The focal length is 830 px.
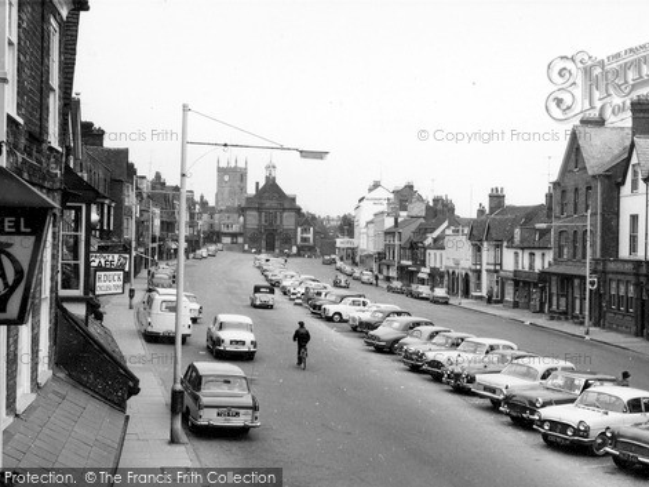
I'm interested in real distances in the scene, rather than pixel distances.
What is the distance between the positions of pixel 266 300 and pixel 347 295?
569 centimetres

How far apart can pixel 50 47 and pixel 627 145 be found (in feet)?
155

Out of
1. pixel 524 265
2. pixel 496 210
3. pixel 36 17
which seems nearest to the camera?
pixel 36 17

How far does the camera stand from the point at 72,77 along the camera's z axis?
16.7m

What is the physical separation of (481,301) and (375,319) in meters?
33.1

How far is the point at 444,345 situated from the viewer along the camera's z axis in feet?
98.6

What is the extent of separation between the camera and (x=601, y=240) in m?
49.9

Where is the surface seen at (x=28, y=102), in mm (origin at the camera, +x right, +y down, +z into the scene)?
(-3592, -1704, 10056)

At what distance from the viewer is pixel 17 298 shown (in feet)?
16.4

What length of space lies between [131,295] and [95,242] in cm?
1507

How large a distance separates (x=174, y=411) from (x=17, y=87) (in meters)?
9.95

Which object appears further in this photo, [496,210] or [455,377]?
[496,210]

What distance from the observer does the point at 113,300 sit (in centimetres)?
5254

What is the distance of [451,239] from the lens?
257ft

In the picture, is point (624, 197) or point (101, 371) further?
point (624, 197)

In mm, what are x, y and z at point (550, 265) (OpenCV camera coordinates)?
(15498, 1513, 57033)

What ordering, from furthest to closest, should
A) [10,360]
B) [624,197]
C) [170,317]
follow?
[624,197] → [170,317] → [10,360]

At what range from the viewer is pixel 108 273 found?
18.3m

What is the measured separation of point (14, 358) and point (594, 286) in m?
42.1

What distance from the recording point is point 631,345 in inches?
1598

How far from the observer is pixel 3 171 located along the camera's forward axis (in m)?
4.97

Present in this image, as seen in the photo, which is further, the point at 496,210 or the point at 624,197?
the point at 496,210

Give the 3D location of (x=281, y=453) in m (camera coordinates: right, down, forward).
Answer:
(-0.88, 4.33, 17.15)
